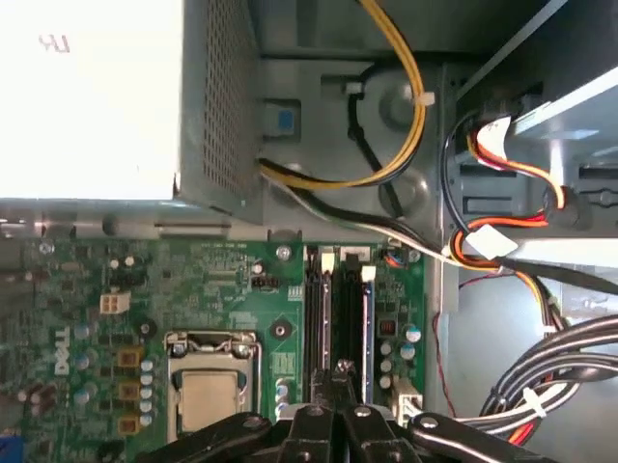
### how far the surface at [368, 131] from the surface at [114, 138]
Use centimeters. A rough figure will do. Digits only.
18

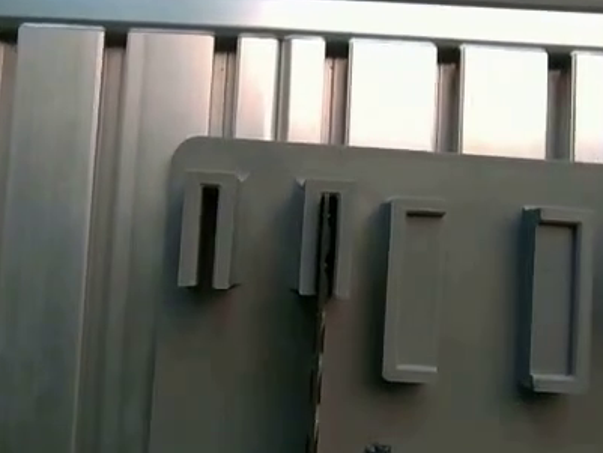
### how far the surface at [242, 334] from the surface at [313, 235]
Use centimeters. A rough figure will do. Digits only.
4

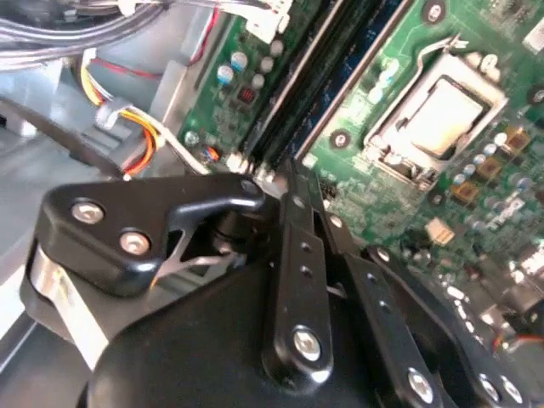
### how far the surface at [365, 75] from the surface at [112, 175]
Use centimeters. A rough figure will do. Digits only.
13

